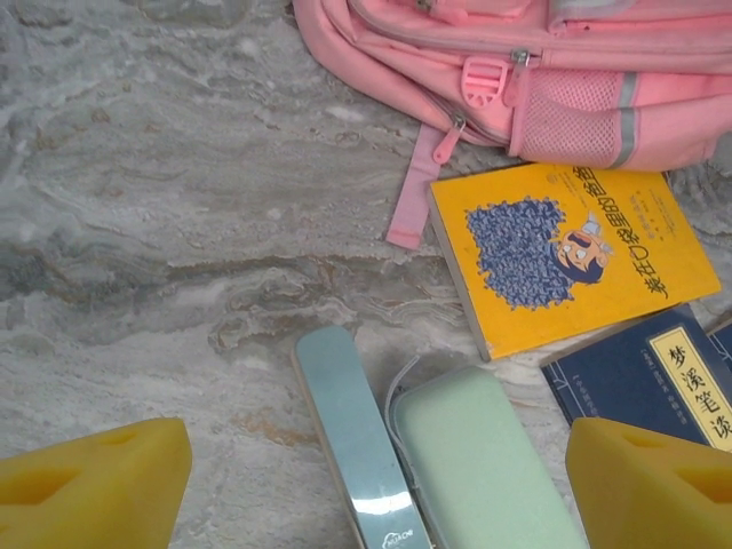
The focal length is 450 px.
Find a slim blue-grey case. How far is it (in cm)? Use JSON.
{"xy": [356, 447], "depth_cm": 24.8}
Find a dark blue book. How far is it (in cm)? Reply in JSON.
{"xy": [652, 379], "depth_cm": 32.9}
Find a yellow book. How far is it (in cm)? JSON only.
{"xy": [566, 253], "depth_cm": 35.1}
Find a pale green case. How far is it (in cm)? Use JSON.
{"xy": [480, 459], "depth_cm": 26.1}
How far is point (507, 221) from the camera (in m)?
0.353
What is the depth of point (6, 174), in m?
0.337
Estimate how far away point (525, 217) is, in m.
0.356
